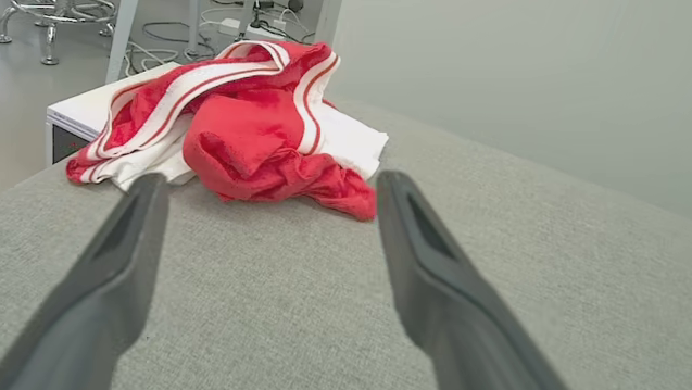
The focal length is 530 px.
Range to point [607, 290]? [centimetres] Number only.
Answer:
38.6
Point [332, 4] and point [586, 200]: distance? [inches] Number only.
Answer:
19.7
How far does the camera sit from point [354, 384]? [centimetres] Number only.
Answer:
27.6
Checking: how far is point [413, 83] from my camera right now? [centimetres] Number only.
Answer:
83.1
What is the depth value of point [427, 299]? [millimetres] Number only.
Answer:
84
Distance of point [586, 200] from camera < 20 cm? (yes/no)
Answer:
No
